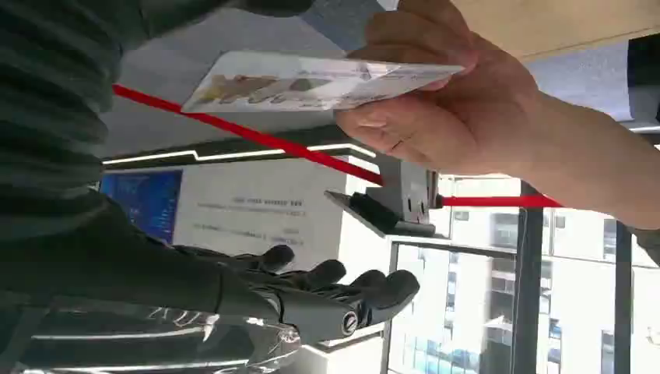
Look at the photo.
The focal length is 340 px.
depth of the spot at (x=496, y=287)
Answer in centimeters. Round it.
323 centimeters
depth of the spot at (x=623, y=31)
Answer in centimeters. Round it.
41 centimeters
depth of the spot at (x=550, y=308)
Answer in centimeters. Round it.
292 centimeters
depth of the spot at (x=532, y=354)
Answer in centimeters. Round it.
288 centimeters
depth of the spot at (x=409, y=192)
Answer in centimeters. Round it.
124 centimeters
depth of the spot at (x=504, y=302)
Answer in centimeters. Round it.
317 centimeters
